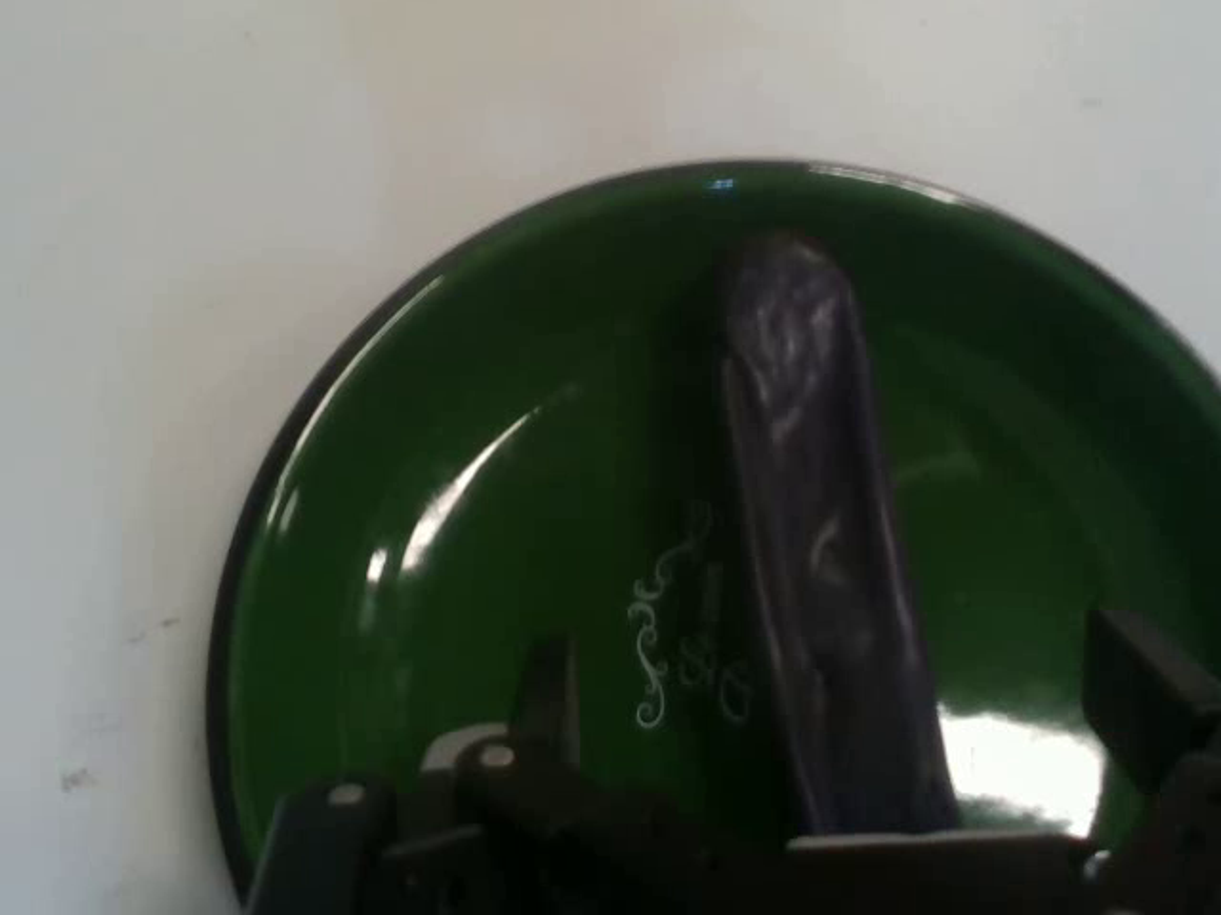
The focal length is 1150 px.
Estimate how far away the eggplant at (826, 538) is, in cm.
22.5
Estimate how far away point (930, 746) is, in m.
0.21
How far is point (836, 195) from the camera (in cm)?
25.9
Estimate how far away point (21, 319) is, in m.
0.28
